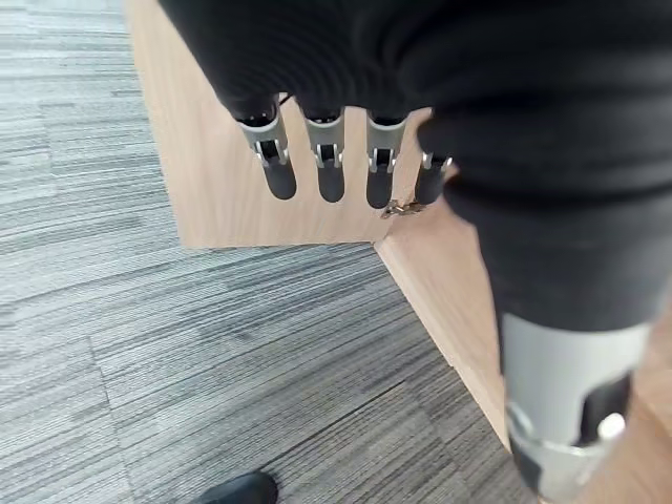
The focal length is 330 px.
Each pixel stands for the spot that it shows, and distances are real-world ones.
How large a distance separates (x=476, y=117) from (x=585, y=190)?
0.066 feet

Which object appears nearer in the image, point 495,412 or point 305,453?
point 305,453

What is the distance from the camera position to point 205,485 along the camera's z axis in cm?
43.7

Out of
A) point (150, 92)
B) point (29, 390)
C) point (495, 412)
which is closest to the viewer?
point (150, 92)

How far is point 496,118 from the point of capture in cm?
5.1

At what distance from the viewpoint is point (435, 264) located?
2.312ft

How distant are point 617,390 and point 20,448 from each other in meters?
0.592

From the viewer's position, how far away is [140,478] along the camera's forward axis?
0.421 m

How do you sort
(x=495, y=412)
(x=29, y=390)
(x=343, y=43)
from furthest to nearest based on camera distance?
(x=495, y=412), (x=29, y=390), (x=343, y=43)

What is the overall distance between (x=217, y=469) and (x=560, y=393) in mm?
503

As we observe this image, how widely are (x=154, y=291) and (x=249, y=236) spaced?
0.178 metres

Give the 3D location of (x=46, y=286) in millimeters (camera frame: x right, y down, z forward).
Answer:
(-455, 22, 505)

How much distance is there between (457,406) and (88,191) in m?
0.795

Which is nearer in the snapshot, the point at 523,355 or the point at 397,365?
the point at 523,355

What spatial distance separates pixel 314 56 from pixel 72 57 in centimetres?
111.1

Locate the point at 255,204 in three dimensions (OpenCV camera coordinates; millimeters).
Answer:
(-140, -107, 524)

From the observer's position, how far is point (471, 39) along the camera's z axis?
1.87 inches

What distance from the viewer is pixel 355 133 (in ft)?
1.549

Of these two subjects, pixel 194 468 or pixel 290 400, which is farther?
pixel 290 400

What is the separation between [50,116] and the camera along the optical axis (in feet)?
2.259

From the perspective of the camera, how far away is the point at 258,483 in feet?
1.461

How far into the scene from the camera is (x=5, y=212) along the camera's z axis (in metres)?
0.548

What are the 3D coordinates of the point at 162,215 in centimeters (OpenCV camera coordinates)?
(-35.0, -10.8, 63.7)
